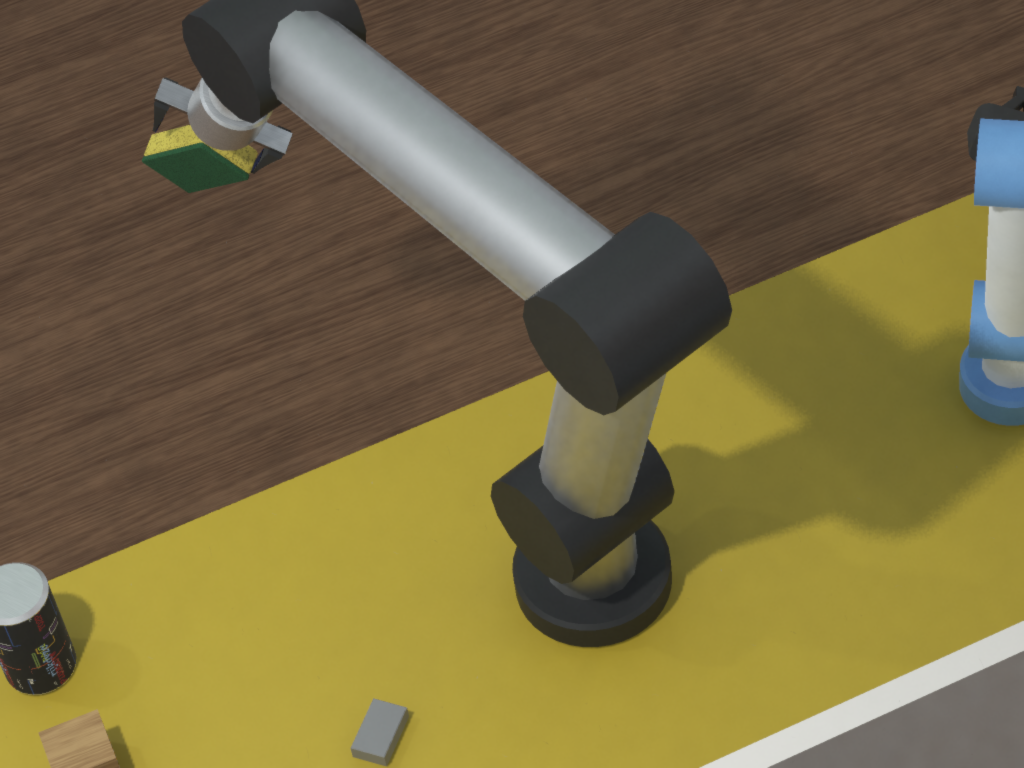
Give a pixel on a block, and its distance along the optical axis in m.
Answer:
(379, 732), 2.471 m

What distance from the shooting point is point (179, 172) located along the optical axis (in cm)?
273.3

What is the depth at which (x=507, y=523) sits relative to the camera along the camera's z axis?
8.111ft

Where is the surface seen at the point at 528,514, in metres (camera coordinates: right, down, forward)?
(0.014, 0.111, 2.417)

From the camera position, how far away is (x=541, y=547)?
2.440 m

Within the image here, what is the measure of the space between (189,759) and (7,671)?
18.5cm

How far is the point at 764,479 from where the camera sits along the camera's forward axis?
2620 mm

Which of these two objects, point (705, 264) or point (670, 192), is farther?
point (670, 192)

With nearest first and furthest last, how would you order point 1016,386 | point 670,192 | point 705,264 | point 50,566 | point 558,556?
point 705,264 → point 558,556 → point 1016,386 → point 50,566 → point 670,192

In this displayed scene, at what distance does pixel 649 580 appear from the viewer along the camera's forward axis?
2.521 metres

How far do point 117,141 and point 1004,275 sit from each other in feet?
5.917

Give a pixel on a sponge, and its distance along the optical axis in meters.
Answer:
(196, 160), 2.696 meters

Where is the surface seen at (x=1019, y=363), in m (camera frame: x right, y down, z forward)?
(0.463, -0.019, 2.586)

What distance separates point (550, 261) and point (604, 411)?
0.122 meters

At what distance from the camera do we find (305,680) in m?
2.531

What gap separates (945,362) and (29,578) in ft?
2.883

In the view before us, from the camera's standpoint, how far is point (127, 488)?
3.573 meters

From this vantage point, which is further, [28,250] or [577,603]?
[28,250]

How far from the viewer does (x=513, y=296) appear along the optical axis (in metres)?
3.708
